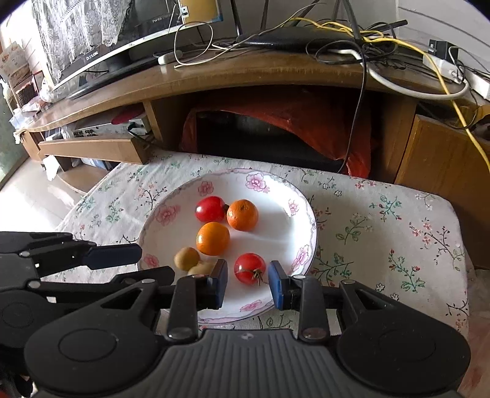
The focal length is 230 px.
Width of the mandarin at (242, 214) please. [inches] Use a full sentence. Edge to edge, the mandarin at (242, 214) spans 1.3 in.
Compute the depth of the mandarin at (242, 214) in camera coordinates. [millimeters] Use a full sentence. Along the camera's viewing axis, the mandarin at (242, 214) is 228 mm out.
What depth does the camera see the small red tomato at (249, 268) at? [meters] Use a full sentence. The distance between the lens and the small red tomato at (249, 268) is 0.188 m.
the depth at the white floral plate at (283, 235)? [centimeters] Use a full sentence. The camera sees the white floral plate at (283, 235) at a depth of 22.8 cm.
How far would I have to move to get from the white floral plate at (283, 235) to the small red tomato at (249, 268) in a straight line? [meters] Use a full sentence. The Euclidean distance from the white floral plate at (283, 235) to the small red tomato at (249, 268) measures 0.058 m.
